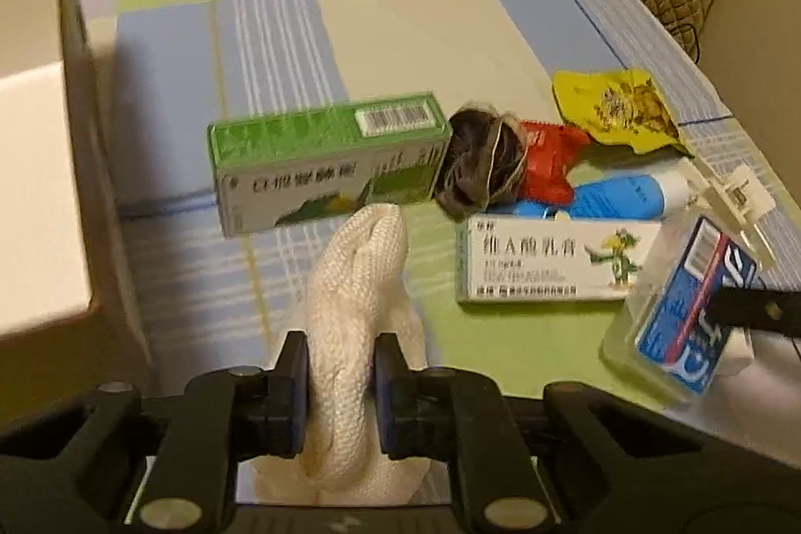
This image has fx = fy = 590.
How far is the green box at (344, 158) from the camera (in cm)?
27.4
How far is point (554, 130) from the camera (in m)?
0.314
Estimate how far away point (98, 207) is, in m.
0.187
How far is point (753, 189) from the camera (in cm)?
28.6
